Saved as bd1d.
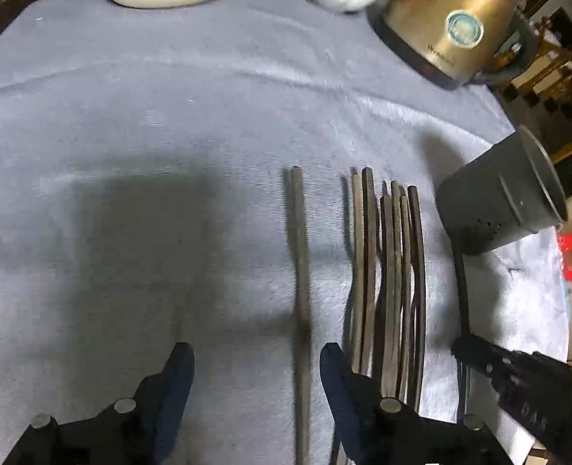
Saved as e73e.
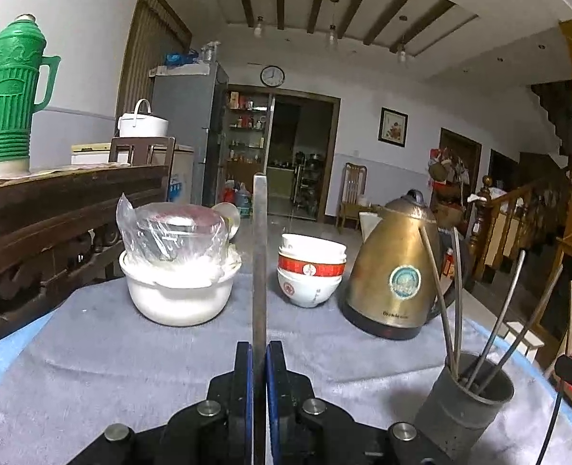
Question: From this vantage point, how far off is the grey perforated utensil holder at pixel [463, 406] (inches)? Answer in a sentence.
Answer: It's 7.1 inches away.

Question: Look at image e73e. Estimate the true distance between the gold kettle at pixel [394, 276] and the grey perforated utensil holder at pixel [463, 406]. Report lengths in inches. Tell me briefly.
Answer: 9.9 inches

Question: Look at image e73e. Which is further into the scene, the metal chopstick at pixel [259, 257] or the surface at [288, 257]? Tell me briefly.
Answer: The surface at [288, 257].

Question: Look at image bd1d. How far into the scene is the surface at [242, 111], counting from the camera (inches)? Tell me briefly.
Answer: Estimated at 6.5 inches.

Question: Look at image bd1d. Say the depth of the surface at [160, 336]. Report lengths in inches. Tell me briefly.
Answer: 4.2 inches.

